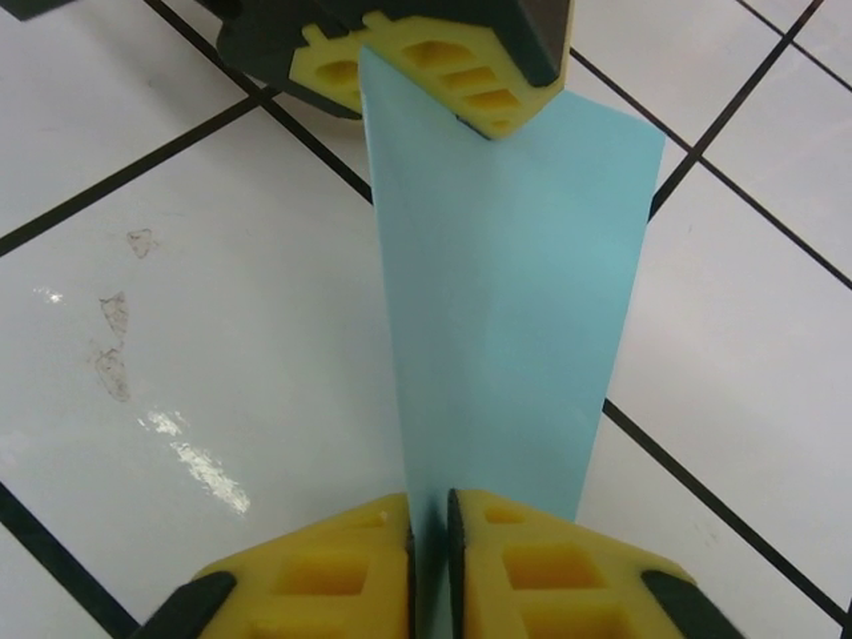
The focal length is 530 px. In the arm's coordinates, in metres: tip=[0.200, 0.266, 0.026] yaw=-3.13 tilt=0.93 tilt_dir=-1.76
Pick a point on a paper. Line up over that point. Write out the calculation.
Paper: at (510, 236)
Going straight down, the gripper lands at: (437, 519)
Error right in the image ≈ 0.024 m
Error up in the image ≈ 0.070 m
Image right, in the arm's axes = (cos(yaw), sin(yaw)) = (cos(-3.13), sin(-3.13)) = (-1.000, -0.012)
Image up, in the arm's axes = (-sin(yaw), cos(yaw)) = (0.012, -1.000)
Move = error right × image right + error up × image up = 0.024 × (-1.000, -0.012) + 0.070 × (0.012, -1.000) = (-0.023, -0.070) m
New position = tip + move = (0.200, 0.266) + (-0.023, -0.070) = (0.177, 0.196) m
Length of the move = √((-0.023)² + (-0.070)²) = 0.074 m
Lined up before moving (within 0.02 m)? 0.074 ≥ 0.02, so no
